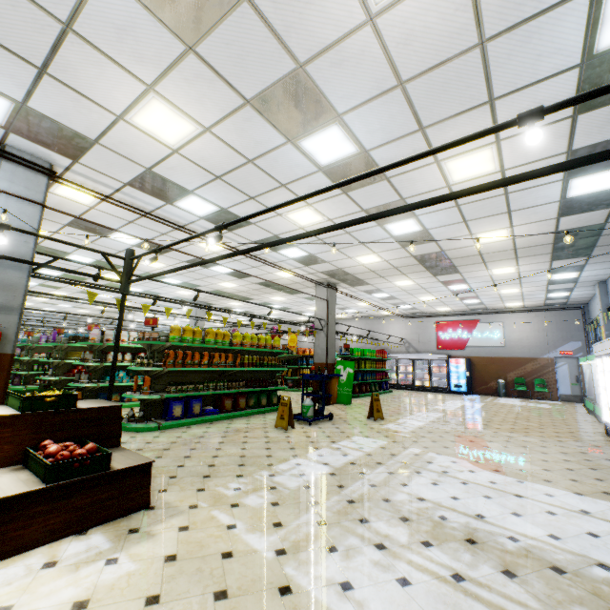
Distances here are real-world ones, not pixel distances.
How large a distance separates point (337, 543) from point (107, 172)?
6899mm

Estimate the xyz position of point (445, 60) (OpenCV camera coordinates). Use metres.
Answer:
(1.60, -2.78, 3.46)

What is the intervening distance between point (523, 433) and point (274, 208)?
8.43 metres

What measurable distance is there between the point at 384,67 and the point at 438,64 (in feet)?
2.01

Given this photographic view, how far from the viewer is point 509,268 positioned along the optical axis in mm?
10578

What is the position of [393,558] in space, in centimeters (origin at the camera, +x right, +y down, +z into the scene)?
(74, 212, 255)

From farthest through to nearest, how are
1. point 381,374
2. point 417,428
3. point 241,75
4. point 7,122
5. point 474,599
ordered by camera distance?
point 381,374 → point 417,428 → point 7,122 → point 241,75 → point 474,599

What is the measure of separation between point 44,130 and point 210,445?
5887 mm

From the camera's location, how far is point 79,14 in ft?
10.3

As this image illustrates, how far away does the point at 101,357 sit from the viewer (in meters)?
9.42

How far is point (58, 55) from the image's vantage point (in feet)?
11.7

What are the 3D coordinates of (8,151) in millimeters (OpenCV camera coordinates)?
(-4981, -2583, 5117)

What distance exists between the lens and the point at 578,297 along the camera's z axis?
14.5m

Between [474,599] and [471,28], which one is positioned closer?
[474,599]

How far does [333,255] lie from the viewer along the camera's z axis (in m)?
9.95

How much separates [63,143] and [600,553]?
337 inches

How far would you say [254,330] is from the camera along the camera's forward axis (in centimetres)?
2972

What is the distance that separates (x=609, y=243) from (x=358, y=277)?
7355mm

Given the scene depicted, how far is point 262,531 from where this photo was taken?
289cm

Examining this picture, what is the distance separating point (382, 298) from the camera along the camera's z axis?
16.2 metres

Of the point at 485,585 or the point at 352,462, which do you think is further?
the point at 352,462

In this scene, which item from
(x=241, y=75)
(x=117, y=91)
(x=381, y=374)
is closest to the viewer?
(x=241, y=75)

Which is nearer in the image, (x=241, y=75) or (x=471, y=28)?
(x=471, y=28)
